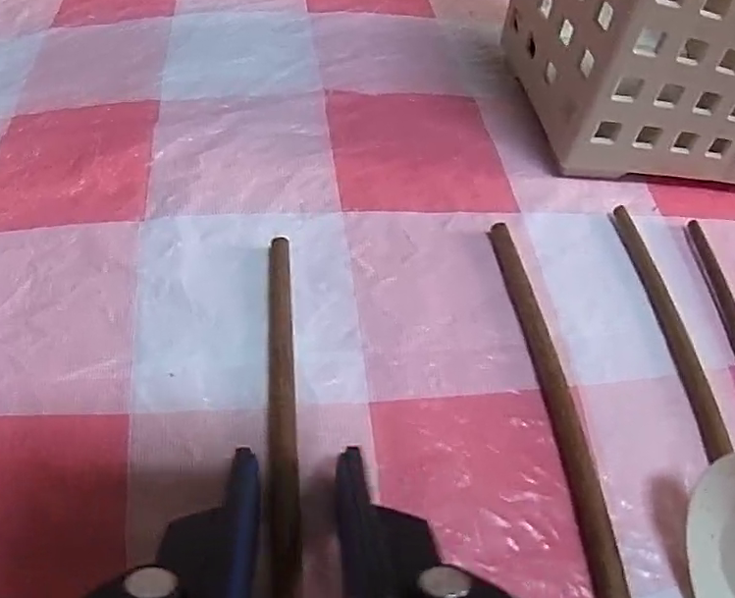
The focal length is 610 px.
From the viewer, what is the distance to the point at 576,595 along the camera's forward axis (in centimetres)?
12.2

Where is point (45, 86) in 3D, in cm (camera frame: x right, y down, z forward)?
(-11.7, -8.0, 19.2)

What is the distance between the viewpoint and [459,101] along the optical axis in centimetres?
21.1

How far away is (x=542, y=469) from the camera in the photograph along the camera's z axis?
0.453ft

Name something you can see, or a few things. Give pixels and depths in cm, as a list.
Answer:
- red-and-white checked cloth [67,165]: 17.1 cm

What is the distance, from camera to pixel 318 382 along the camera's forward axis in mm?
143

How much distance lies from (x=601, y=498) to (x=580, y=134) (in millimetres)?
109

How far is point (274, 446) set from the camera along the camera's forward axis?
132 millimetres

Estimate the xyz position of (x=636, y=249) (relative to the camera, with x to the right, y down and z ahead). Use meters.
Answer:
(0.085, -0.016, 0.179)

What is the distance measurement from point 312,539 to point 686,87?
0.548 ft

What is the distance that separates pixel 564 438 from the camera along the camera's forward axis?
14.2cm

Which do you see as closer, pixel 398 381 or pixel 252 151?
pixel 398 381

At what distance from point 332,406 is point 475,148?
10.4cm

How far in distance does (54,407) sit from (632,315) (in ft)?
0.52

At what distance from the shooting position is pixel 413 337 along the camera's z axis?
153 mm

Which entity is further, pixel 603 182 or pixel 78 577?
pixel 603 182

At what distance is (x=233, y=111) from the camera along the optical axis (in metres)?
0.19

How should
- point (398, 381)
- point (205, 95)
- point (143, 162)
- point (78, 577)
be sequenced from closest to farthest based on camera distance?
point (78, 577) < point (398, 381) < point (143, 162) < point (205, 95)
